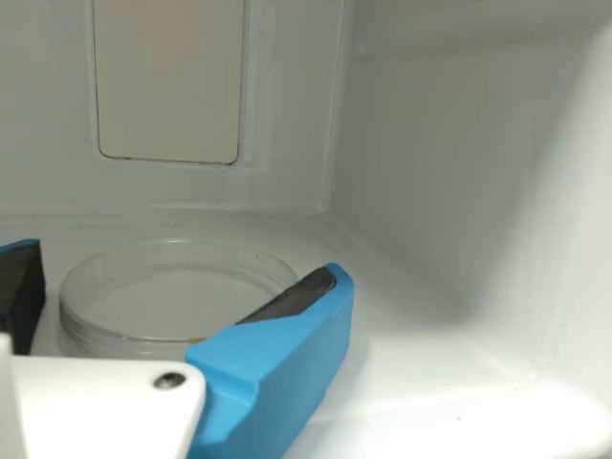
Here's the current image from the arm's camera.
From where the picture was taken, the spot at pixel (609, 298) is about 13.5cm away.
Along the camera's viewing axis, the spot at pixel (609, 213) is 13.6cm out.
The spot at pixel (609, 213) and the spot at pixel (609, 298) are 2.7cm apart.
